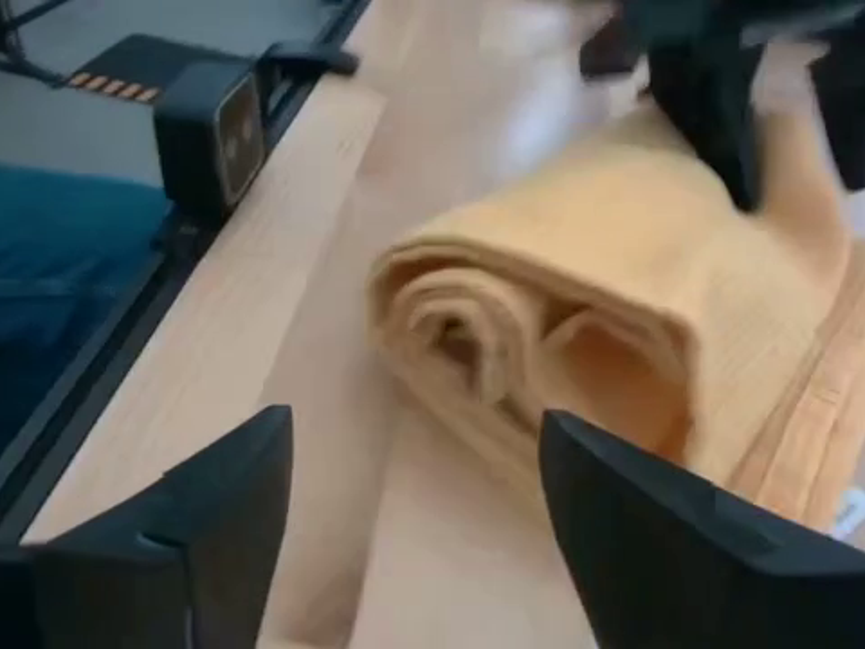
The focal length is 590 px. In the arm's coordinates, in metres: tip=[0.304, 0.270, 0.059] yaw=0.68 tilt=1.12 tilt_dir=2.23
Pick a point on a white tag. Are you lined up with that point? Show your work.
White tag: at (851, 514)
Going straight down, the gripper lands at: (392, 572)
Error right in the image: about 0.152 m
Error up in the image: about 0.024 m
Image right, in the arm's axes = (cos(yaw), sin(yaw)) = (cos(0.68), sin(0.68)) = (0.778, 0.629)
Image up, in the arm's axes = (-sin(yaw), cos(yaw)) = (-0.629, 0.778)
Move = error right * image right + error up * image up = 0.152 * (0.778, 0.629) + 0.024 * (-0.629, 0.778) = (0.103, 0.114) m
Target = tip + move = (0.304, 0.270) + (0.103, 0.114) = (0.407, 0.384) m
Distance to move = sqrt(0.103^2 + 0.114^2) = 0.154 m
Lined up (within 0.02 m)? 0.154 >= 0.02, so no
